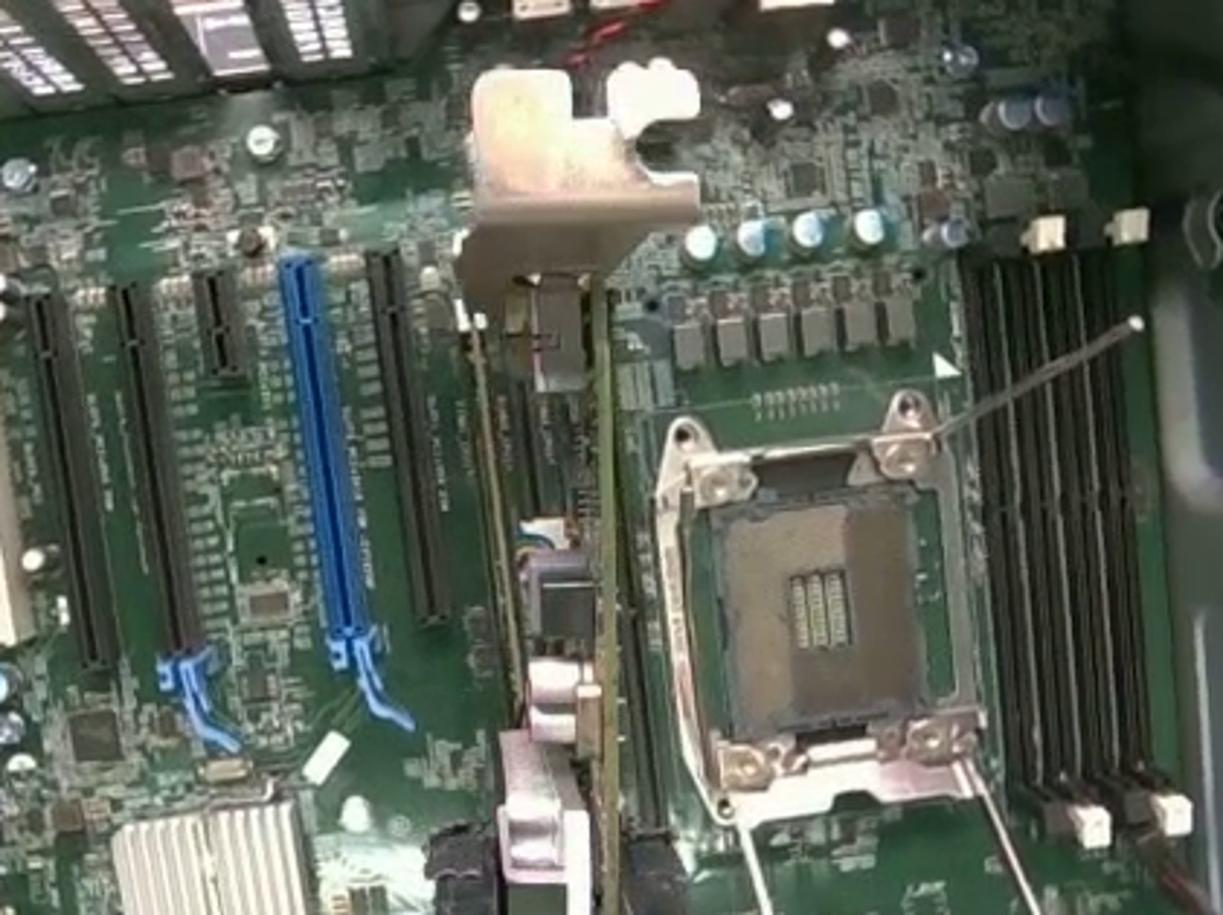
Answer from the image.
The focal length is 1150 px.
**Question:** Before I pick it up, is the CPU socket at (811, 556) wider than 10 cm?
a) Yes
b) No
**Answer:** b)

